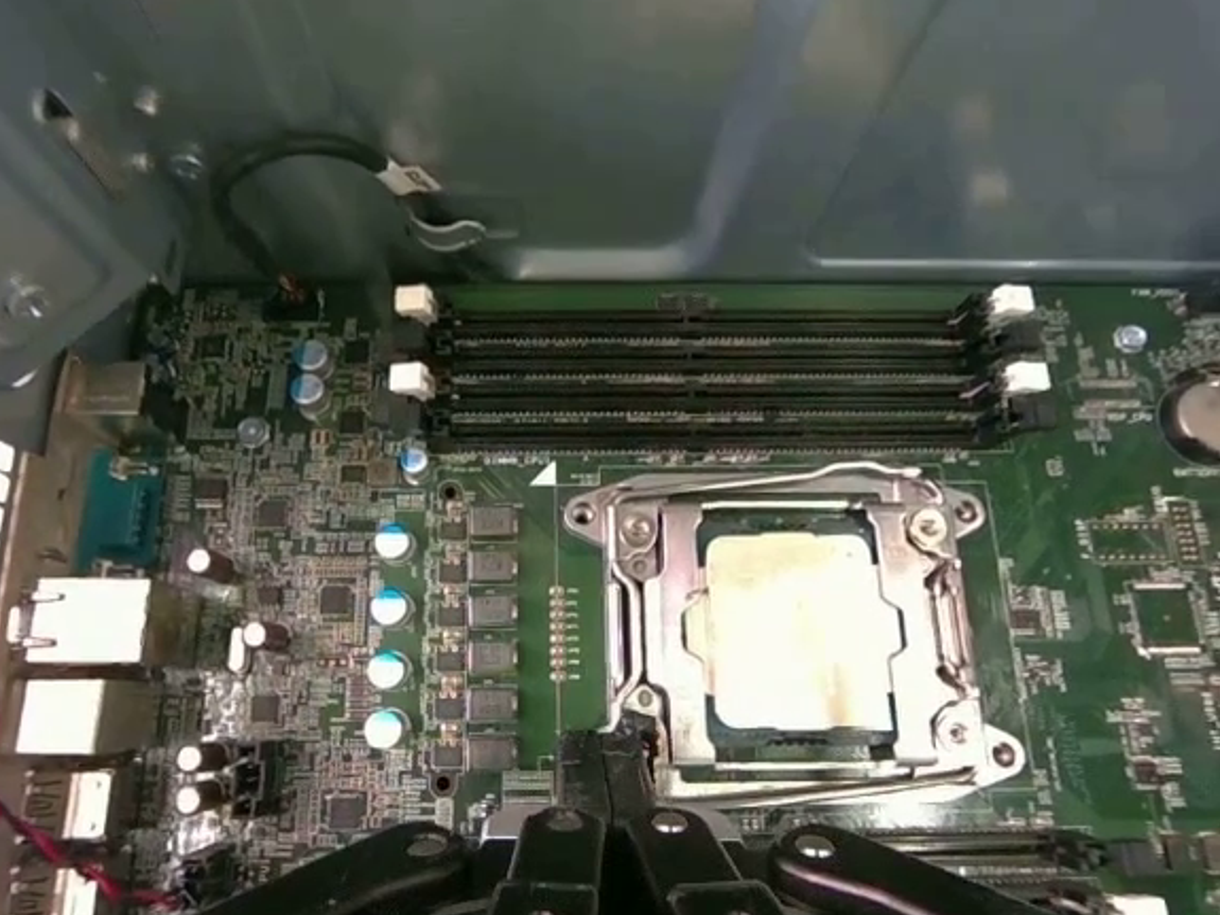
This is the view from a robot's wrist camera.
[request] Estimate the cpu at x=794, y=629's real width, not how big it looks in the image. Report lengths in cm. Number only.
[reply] 5.0
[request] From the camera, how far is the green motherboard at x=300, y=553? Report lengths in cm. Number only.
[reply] 20.2
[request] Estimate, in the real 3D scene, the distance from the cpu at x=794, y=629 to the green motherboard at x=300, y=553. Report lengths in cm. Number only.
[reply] 11.7
